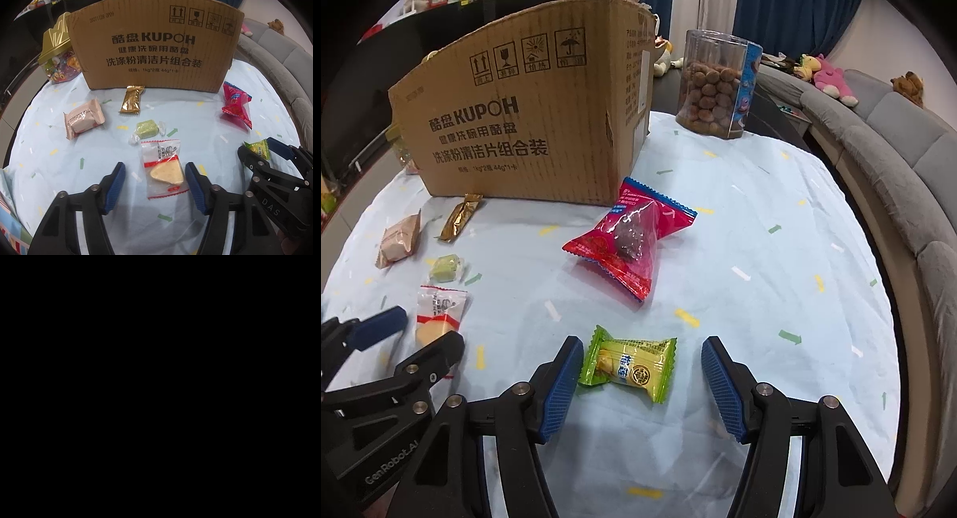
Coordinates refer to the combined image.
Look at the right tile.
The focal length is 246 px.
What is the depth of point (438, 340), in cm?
9.6
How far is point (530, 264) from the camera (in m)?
0.152
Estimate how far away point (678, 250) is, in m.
0.162
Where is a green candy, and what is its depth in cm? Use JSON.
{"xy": [629, 367], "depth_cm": 10.7}
